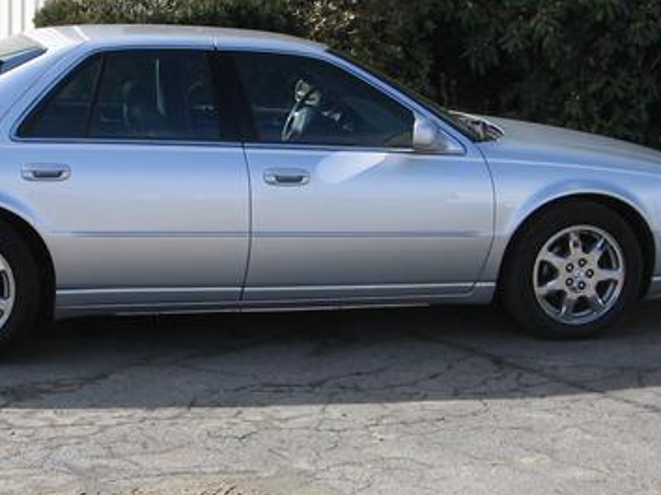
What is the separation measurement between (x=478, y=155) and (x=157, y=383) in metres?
1.92

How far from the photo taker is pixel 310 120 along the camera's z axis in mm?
6826

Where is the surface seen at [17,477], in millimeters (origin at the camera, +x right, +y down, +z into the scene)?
(-1136, 835, 5193)

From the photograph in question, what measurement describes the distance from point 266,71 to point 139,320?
60.3 inches

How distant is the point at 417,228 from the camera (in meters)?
6.85

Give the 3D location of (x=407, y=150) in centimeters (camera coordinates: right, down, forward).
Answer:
(37, -46, 688)

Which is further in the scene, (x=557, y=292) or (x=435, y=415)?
(x=557, y=292)

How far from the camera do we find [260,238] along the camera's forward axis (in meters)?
6.64

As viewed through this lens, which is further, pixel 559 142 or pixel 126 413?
pixel 559 142

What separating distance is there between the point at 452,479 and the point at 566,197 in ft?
7.30

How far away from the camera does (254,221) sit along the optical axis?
6.62m

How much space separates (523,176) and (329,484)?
236 centimetres

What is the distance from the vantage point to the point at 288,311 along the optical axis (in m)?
7.16

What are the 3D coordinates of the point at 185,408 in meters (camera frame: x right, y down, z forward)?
(-0.61, 0.68, 6.07)

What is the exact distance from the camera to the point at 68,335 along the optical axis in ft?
23.5

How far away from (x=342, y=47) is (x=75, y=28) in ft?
11.4

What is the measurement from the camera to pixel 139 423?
5.85 meters

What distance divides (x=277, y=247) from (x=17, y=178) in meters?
1.23

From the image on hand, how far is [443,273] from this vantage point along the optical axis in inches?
275

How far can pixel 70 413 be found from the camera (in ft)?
19.5
